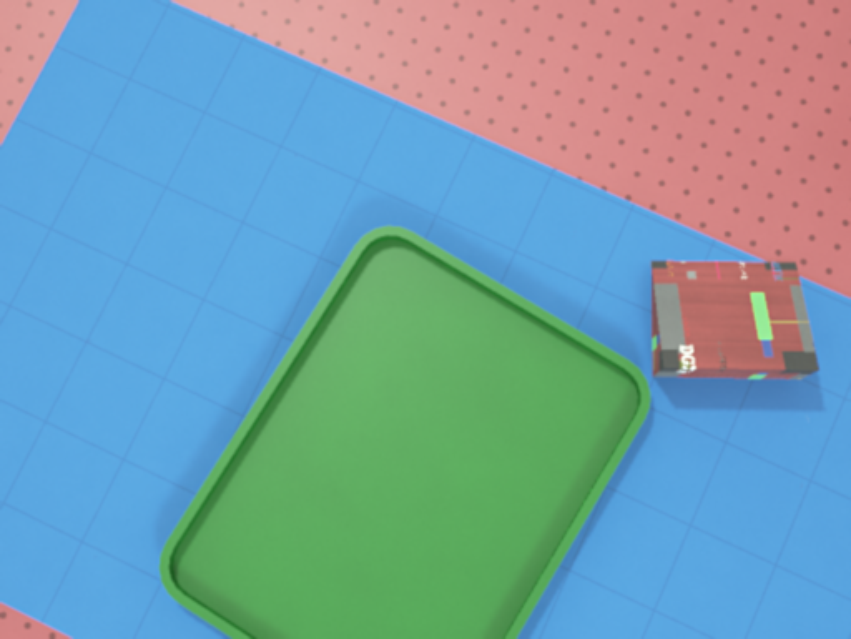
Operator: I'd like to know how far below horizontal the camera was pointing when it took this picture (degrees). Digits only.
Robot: 80
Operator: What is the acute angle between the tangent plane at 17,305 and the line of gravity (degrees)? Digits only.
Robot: 90
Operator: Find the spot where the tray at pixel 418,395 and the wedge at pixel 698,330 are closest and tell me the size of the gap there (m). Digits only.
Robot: 0.006
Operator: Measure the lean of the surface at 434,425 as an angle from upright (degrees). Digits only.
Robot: 90
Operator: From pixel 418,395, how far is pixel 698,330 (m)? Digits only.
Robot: 0.141
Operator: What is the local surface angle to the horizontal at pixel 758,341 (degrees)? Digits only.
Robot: 30
